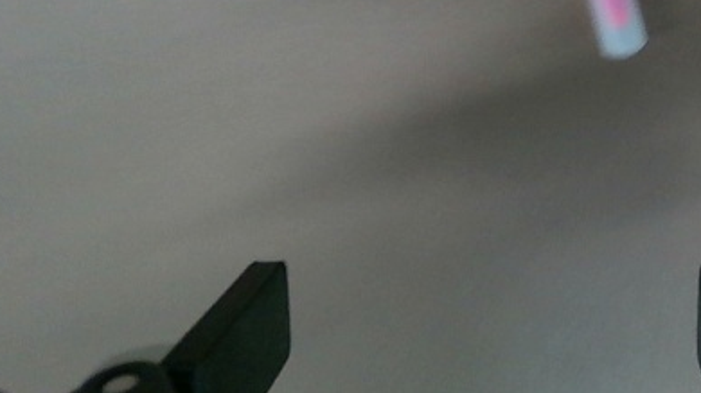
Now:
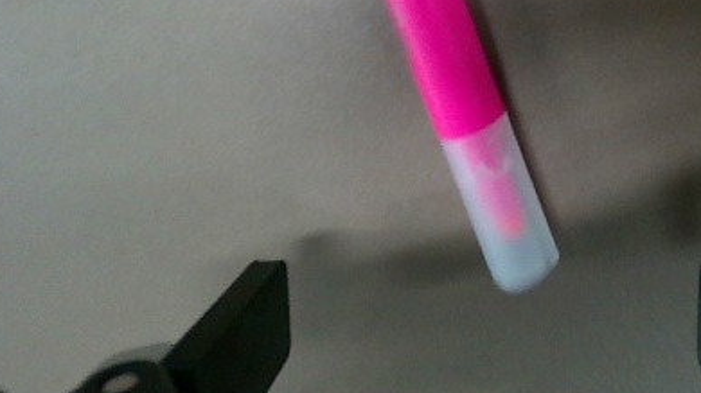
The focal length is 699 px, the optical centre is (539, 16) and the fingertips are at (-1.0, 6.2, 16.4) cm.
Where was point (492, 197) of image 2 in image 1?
[610, 0]
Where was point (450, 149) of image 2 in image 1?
out of view
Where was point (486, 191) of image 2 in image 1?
out of view
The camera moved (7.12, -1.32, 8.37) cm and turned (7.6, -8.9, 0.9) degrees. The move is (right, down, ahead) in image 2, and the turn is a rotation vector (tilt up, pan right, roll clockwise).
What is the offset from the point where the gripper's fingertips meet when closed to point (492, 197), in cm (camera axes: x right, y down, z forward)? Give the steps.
In image 1: (610, 0)
Lens distortion: small
Without the rotation = (610, 0) rotated by (-7.6, 8.9, -0.9) degrees = (724, 92)
Disparity in x = 724 - 492 = 232 px
Pixels from centre = 724 - 539 = 185 px
Depth = (focal length * move right - pixels from centre * move ahead) / disparity = (699 * 7.12 - 185 * 8.37) / 232 = (4976.88 - 1548.45) / 232 = 3428.43 / 232 = 14.8 cm
Right of the camera = (x - centre x) * depth / focal length = (492 - 539) * 14.8 / 699 = -1.0 cm
Down from the camera = (y - centre y) * depth / focal length = (197 - 16) * 14.8 / 699 = 3.8 cm
Offset = (right, down, depth) - fingertips = (-1.0, 3.8, 14.8) - (-1.0, 6.2, 16.4) = (0.0, -2.4, -1.6) cm
Between the fingers? no
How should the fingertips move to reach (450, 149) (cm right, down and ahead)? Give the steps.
In image 1: out of view, so can't triangulate
Estimated depth ≈ 14.5 cm
Right of the camera = (x - centre x) * depth / focal length = (450 - 539) * 14.5 / 699 = -1.8 cm
Down from the camera = (y - centre y) * depth / focal length = (149 - 16) * 14.5 / 699 = 2.8 cm
Offset = (right, down, depth) - fingertips = (-1.8, 2.8, 14.5) - (-1.0, 6.2, 16.4) = (-0.8, -3.4, -1.9) cm
Between the fingers? no
